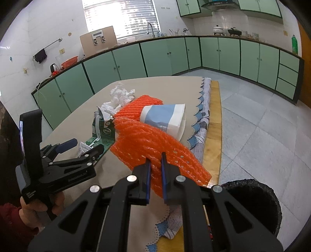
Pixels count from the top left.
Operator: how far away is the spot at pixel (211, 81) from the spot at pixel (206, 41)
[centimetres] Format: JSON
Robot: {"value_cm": 217.3}
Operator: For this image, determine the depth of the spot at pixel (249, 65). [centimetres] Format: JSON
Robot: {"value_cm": 130.5}
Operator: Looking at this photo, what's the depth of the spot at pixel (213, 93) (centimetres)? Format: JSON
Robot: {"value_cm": 34.1}
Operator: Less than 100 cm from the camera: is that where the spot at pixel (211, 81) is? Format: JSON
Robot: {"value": true}
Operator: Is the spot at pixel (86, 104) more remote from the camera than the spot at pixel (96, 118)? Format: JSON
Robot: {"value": true}
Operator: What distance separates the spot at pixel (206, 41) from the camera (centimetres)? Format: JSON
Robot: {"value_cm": 175.3}
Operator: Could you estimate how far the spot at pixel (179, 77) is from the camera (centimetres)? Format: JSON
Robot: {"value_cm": 46.4}
